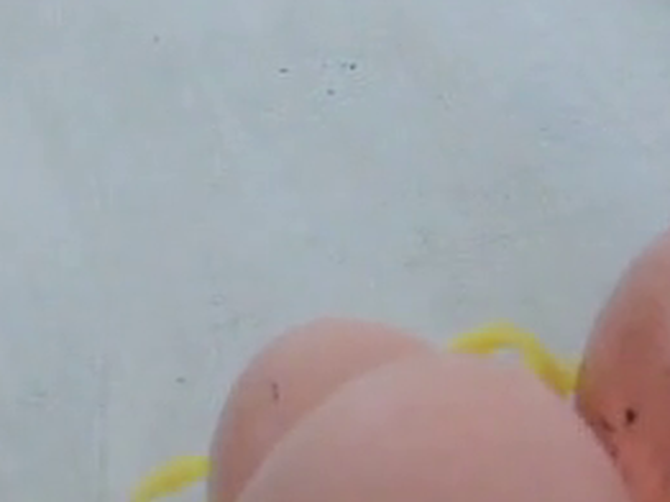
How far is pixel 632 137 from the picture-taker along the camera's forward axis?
0.275 meters

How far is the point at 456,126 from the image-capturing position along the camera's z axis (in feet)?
0.956

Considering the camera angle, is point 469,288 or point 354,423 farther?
point 469,288

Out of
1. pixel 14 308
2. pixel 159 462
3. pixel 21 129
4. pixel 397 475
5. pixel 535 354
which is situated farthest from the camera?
pixel 21 129

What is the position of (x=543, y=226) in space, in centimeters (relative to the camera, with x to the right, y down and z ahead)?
(4.4, -0.5, 26.3)

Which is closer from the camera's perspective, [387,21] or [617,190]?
[617,190]

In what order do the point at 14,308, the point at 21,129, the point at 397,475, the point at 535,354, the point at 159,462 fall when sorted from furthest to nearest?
the point at 21,129 → the point at 14,308 → the point at 159,462 → the point at 535,354 → the point at 397,475

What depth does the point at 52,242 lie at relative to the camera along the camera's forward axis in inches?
11.63

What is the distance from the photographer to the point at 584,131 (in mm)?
280

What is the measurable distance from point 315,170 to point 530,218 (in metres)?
0.054

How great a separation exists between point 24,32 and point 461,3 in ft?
0.401

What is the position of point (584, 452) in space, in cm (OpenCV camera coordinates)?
(2.1, 1.7, 10.2)

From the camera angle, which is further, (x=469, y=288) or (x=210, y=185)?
(x=210, y=185)

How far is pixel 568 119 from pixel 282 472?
0.647 feet

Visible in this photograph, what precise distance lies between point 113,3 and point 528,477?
0.286 m

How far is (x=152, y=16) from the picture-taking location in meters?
0.350

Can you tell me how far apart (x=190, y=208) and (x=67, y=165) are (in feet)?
0.129

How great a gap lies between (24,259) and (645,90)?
5.76 inches

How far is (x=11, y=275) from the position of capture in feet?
0.952

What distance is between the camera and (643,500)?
0.526 ft

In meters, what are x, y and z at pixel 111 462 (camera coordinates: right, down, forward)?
(-0.043, 0.041, 0.246)

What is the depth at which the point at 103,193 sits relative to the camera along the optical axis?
0.993 ft

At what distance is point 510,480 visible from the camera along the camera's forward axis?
9.5cm
